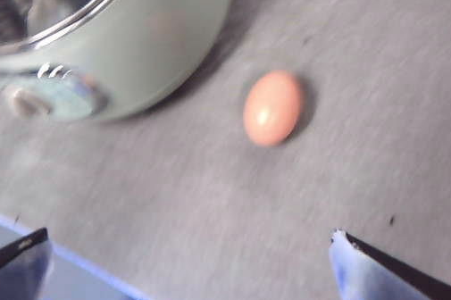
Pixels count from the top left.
**please estimate depth for the pot at column 97, row 47
Use a full sentence.**
Seen from the camera, the pot at column 97, row 47 lies at a depth of 288 millimetres.

**Could a parallel gripper set to 20 millimetres close around the egg at column 274, row 108?**
no

**Looking at this photo, what's the depth of the egg at column 274, row 108? Use a full sentence.**
Judging by eye, the egg at column 274, row 108 is 306 millimetres from the camera.

